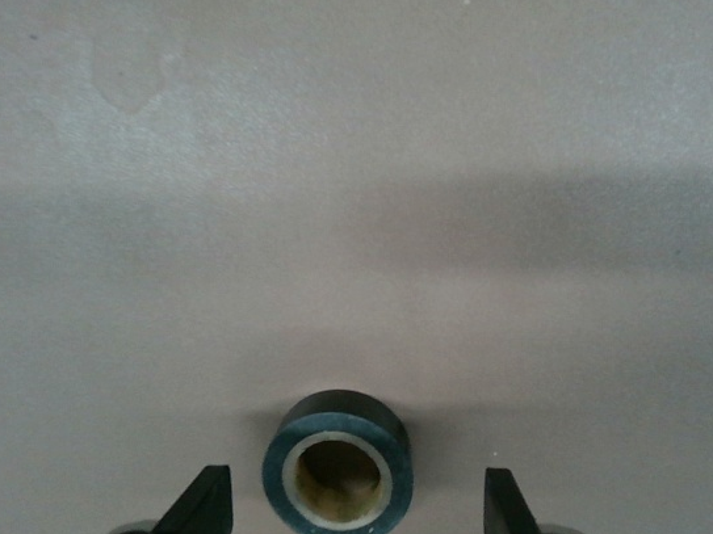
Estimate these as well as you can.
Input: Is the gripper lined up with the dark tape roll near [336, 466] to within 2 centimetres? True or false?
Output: true
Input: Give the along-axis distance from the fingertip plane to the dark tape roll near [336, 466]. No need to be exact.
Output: It's 3 centimetres.
